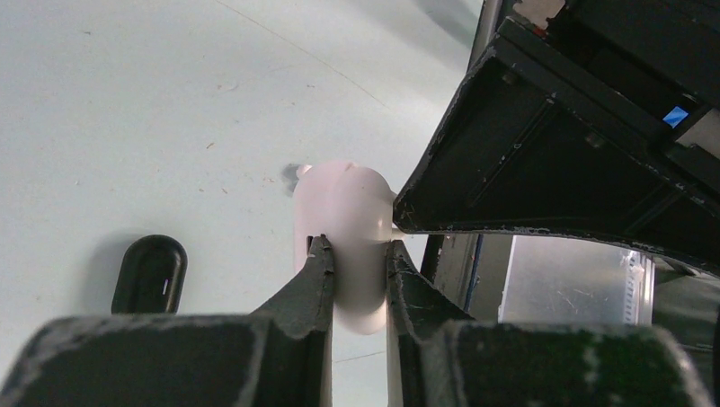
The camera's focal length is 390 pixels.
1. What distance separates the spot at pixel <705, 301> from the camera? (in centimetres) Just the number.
69.4
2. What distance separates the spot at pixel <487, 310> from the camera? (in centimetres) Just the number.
46.4
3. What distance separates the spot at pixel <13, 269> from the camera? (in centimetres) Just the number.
23.9
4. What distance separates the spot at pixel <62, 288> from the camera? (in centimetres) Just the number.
25.1
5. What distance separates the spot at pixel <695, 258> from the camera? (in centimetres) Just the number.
9.3
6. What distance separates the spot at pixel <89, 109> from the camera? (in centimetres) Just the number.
26.7
